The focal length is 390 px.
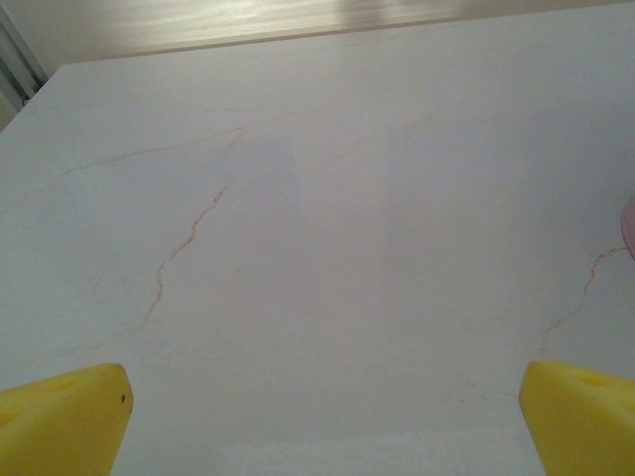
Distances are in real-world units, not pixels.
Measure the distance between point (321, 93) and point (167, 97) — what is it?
0.447 ft

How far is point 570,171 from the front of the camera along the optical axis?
23.0cm

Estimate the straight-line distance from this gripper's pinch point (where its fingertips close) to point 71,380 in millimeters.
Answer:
55

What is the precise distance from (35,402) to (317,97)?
28.6cm

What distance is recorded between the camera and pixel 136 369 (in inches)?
6.82

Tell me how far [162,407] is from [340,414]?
0.244 ft

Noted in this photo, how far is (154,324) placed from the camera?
18.8cm

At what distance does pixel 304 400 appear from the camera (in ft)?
0.517

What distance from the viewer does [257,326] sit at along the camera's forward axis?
182 millimetres

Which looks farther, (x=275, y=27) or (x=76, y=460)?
(x=275, y=27)

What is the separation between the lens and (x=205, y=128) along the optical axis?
0.984 ft

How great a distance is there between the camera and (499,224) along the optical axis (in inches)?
8.21

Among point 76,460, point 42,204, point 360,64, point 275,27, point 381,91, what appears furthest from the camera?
point 275,27

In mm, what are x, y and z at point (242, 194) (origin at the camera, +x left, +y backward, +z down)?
(47, -245, -27)

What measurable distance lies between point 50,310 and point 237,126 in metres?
0.175

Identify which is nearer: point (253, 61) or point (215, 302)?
point (215, 302)

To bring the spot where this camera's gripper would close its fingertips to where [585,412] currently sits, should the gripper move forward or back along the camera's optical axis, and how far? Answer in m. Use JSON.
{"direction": "back", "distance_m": 0.022}

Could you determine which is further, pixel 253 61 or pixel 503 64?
pixel 253 61

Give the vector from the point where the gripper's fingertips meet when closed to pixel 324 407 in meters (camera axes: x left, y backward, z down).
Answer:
(-0.001, -0.062, 0.033)

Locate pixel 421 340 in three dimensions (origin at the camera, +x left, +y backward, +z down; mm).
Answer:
(-45, -169, 45)

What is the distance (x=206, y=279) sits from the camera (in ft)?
0.667

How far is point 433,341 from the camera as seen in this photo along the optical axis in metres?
0.169

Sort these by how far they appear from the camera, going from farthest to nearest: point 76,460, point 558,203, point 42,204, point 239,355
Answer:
point 42,204
point 558,203
point 239,355
point 76,460

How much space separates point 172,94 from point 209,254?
197mm

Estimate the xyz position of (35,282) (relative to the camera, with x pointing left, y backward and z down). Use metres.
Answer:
(0.156, -0.214, 0.025)

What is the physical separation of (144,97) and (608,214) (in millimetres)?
355

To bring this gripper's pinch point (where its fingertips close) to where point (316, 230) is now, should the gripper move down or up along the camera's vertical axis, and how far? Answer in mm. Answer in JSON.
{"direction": "up", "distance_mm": 39}
